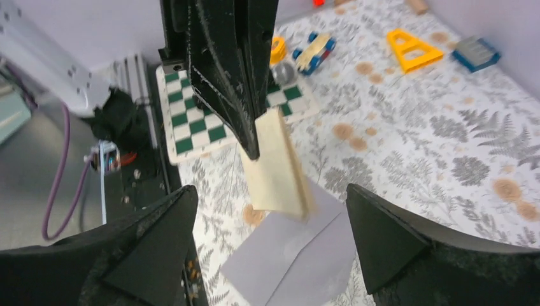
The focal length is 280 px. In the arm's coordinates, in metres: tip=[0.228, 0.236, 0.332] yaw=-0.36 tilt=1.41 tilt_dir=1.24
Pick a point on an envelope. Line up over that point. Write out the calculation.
Envelope: at (286, 269)
Spot straight below the gripper: (277, 206)
Error right in the image ≈ -0.024 m (measured in the arm's xy plane; from this camera angle, the point appears right of the landing spot)
Error up in the image ≈ 0.006 m (measured in the arm's xy plane; from this camera angle, the point appears below the landing spot)
Image right, in the arm's axes = (cos(yaw), sin(yaw)) = (cos(-0.36), sin(-0.36)) = (0.936, -0.352)
Image up, in the arm's axes = (-sin(yaw), cos(yaw)) = (0.352, 0.936)
Move = error right × image right + error up × image up = -0.024 × (0.936, -0.352) + 0.006 × (0.352, 0.936) = (-0.020, 0.014) m
Target = tip + move = (0.228, 0.236) + (-0.020, 0.014) = (0.208, 0.250) m
Distance to move = √((-0.020)² + 0.014²) = 0.024 m
Lined up before the move (within 0.02 m)? 0.024 ≥ 0.02, so no
